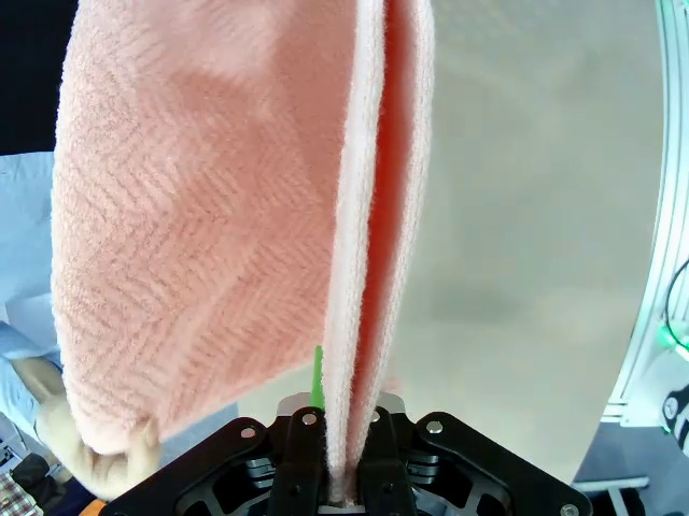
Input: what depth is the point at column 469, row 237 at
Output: Estimated at 46.1 cm.
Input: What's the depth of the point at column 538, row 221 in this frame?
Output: Approximately 43.4 cm.
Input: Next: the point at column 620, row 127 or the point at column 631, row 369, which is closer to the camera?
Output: I'd say the point at column 620, row 127.
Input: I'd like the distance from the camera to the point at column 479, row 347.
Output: I'd say 49.7 cm.
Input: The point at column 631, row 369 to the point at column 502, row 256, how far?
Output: Roughly 43.4 cm in a straight line.
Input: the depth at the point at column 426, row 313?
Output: Depth: 50.1 cm.
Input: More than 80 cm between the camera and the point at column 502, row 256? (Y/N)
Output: N
